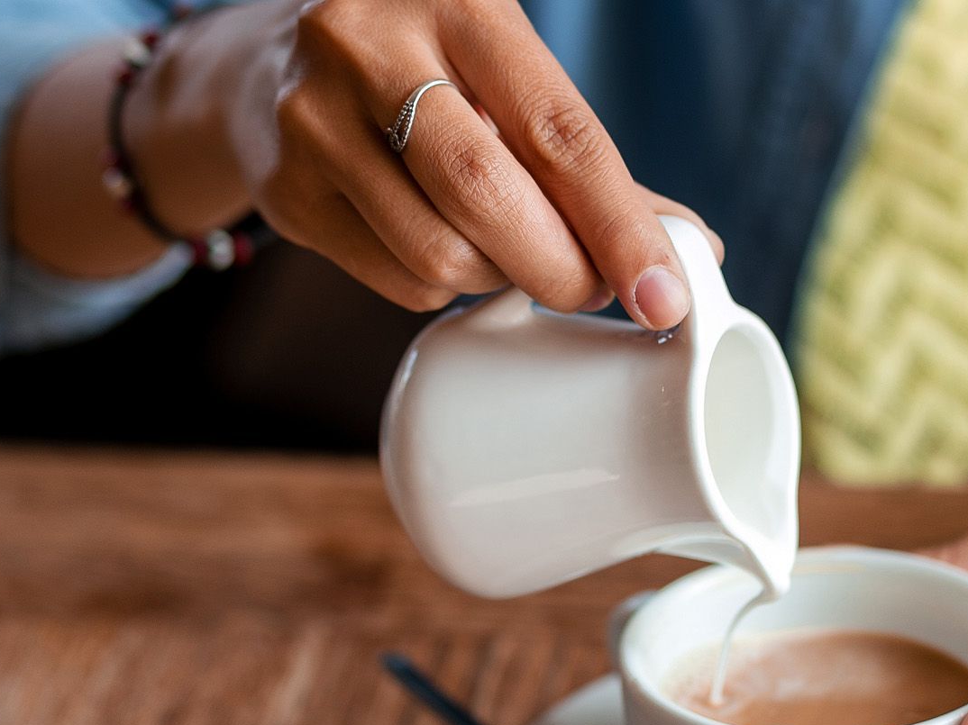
the white ceramic creamer jug measured width (inches) = 3.0
the white ceramic creamer jug range from camera (inches) = 16.2
